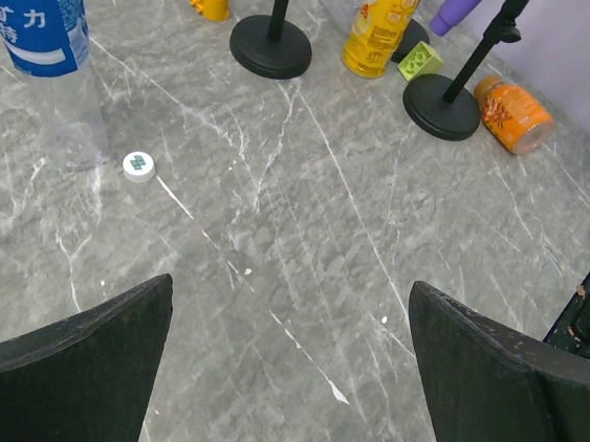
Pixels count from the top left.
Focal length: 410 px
(1) To bring the white cap at (x=138, y=163) to the middle of the view, should the viewport pan right or left?
Solution: left
(2) From the camera's view, which way, left or right, would the gripper need to slide to meet the white cap at (x=138, y=163)?
Solution: left
